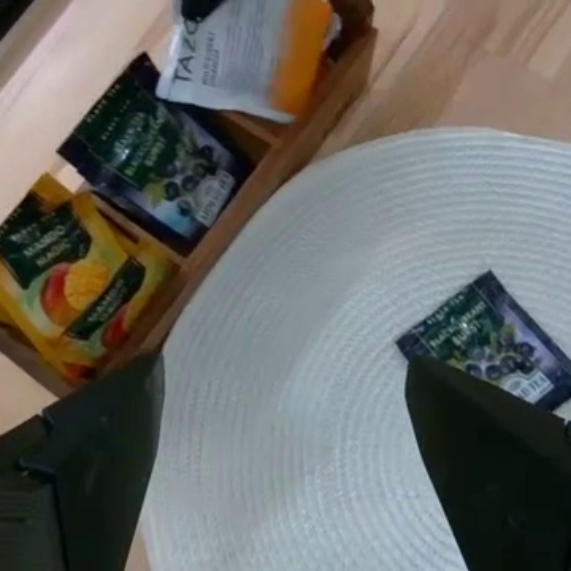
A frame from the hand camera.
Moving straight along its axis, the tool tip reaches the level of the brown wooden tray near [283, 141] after 7in.
